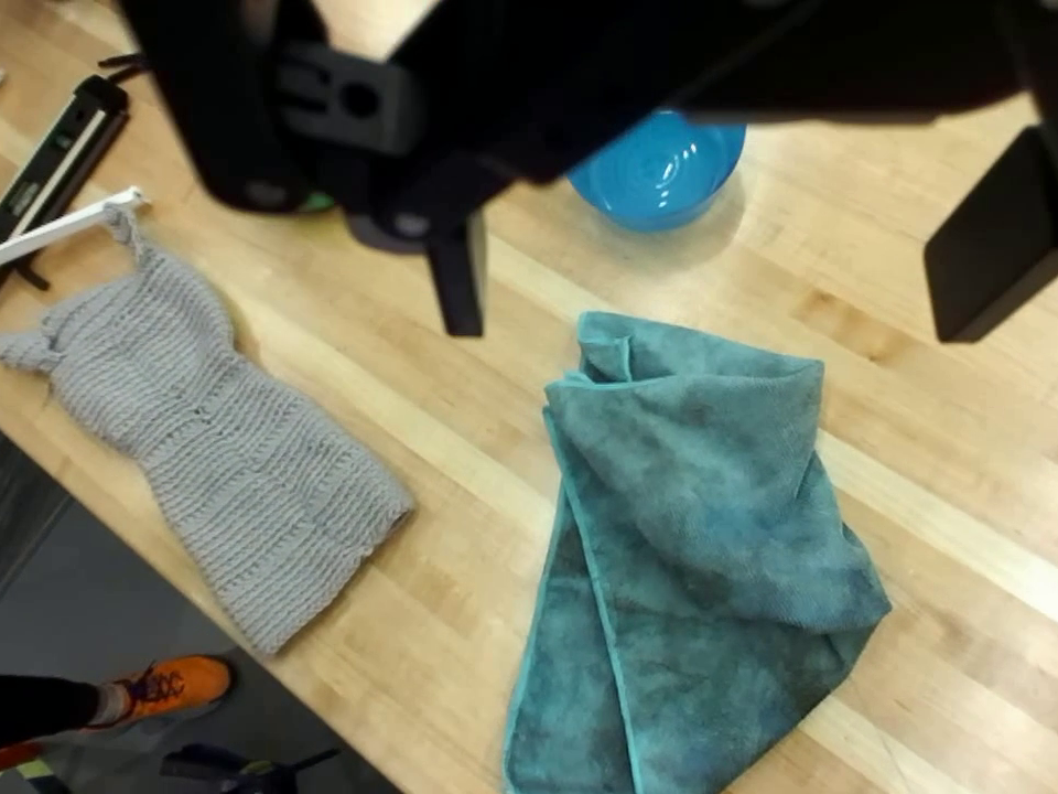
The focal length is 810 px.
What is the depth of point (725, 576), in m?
0.364
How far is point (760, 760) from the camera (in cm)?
38.3
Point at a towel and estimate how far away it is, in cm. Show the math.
Pixel: (703, 551)
Endpoints: (546, 551), (884, 592)
Size in pixels = √((884 - 546)² + (592 - 551)²) = 340 px
Actual size ≈ 15.7 cm
Depth = focal length · actual size / size in pixels = 810 · 15.7 / 340 = 37.4 cm
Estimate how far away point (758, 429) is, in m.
0.373
